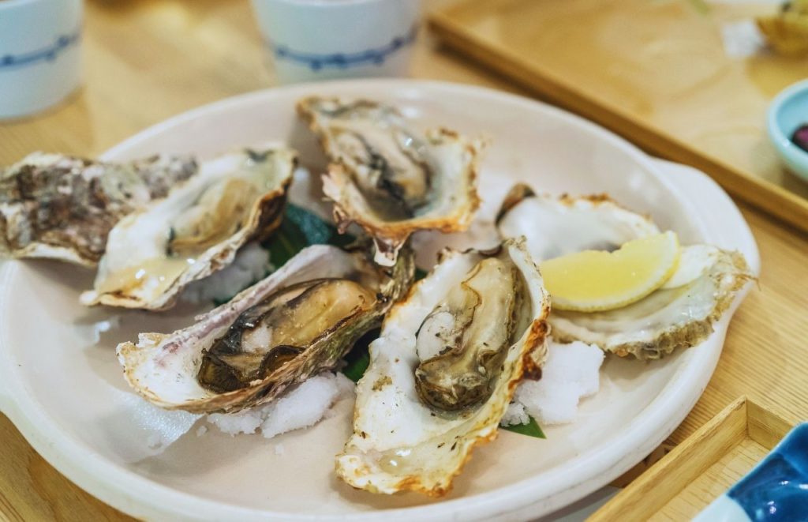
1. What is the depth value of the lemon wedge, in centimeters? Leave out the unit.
44.0
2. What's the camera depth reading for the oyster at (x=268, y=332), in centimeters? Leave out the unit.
43.4
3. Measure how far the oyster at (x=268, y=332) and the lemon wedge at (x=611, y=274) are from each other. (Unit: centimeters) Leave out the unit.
12.9
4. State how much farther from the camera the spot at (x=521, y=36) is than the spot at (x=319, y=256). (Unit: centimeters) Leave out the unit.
16.4
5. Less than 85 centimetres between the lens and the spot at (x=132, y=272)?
yes
